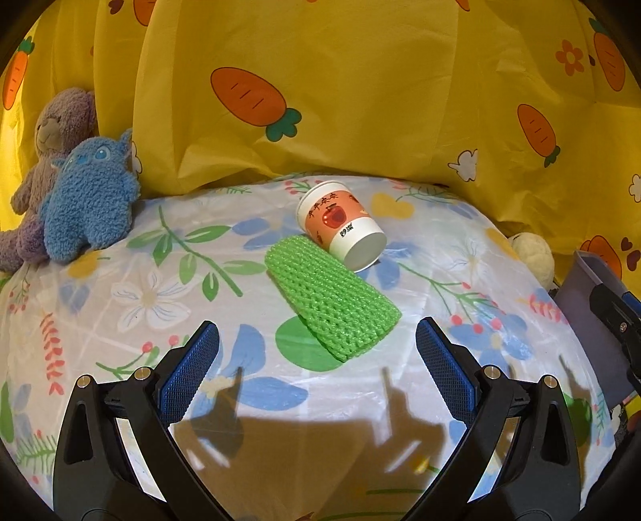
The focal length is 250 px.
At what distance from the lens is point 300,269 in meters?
0.203

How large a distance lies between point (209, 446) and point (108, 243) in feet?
0.957

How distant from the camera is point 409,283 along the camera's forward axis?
0.761 feet

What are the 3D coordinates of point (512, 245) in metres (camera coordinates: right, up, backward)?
(0.367, 0.018, -0.350)

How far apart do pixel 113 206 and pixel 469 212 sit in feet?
1.751

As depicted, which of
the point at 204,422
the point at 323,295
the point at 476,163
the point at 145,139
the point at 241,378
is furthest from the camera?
the point at 476,163

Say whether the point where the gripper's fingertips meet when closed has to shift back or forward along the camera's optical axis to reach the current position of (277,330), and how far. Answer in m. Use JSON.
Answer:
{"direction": "forward", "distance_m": 0.057}

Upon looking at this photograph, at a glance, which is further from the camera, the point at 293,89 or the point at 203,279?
the point at 293,89

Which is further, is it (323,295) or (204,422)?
(323,295)

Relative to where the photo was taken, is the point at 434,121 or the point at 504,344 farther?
the point at 434,121

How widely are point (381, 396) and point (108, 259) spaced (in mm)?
336

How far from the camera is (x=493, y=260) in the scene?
0.830ft

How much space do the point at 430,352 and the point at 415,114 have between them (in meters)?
0.304

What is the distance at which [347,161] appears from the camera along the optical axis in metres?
0.365

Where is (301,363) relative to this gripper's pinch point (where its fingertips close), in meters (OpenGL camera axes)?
(-0.011, -0.044, -0.036)

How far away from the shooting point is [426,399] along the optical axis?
0.462 feet

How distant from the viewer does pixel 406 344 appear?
0.179m

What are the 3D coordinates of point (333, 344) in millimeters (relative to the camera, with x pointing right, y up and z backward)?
(12, -65, -169)

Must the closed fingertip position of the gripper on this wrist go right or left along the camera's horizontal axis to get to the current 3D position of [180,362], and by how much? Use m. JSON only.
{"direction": "left", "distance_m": 0.051}

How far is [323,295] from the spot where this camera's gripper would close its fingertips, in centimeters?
5.8

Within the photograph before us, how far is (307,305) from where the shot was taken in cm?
18.7

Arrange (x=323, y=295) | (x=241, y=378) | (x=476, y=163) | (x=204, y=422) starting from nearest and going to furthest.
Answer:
(x=204, y=422) → (x=241, y=378) → (x=323, y=295) → (x=476, y=163)

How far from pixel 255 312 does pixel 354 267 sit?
0.103 metres

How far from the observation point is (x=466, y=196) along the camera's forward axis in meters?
0.370

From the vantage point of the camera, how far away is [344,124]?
1.046 ft

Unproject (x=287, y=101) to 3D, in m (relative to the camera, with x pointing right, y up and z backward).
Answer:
(-0.046, 0.241, -0.327)

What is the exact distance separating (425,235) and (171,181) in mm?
356
